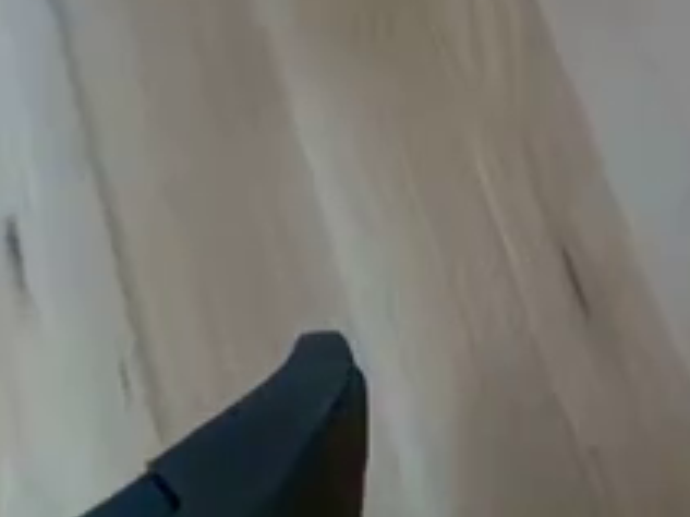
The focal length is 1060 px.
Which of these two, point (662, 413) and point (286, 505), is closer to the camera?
point (286, 505)

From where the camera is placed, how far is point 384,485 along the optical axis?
0.511ft

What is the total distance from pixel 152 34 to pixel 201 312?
5.0cm

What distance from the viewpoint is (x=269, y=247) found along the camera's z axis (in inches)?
6.66

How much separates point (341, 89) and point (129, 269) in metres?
0.044

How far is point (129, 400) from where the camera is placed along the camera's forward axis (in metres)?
0.168

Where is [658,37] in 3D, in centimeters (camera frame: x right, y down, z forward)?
(5.0, -3.5, 16.3)

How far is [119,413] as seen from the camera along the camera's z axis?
16.8cm

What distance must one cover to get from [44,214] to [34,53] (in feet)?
0.097

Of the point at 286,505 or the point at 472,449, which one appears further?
the point at 472,449

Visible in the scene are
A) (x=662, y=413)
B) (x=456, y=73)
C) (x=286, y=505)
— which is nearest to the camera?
(x=286, y=505)

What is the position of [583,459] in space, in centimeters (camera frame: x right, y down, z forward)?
(3.4, 2.9, 15.0)

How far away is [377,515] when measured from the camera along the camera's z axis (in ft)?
0.509

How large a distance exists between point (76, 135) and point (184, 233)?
27 mm

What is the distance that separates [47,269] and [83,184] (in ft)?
0.049

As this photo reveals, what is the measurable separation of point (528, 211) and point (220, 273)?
1.93 inches

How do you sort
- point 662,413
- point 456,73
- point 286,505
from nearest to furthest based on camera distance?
1. point 286,505
2. point 662,413
3. point 456,73

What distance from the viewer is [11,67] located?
0.188m

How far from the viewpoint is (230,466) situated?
7.8cm

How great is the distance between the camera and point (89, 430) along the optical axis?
0.168 meters

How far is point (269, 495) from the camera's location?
0.073 metres

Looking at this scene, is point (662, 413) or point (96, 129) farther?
point (96, 129)

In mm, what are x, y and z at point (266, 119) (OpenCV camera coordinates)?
(-12, -23, 175)
